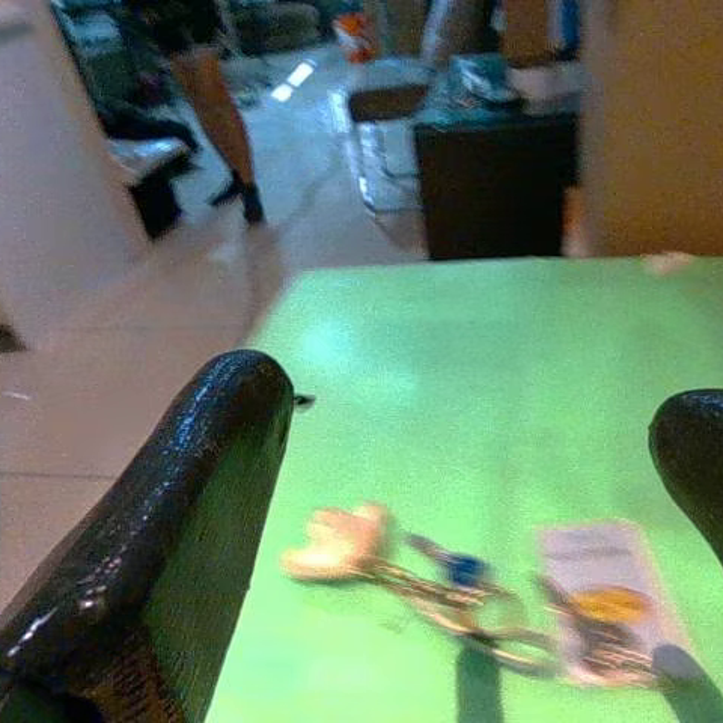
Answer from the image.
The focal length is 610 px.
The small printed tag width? 47 mm.
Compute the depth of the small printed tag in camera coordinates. 270 mm.
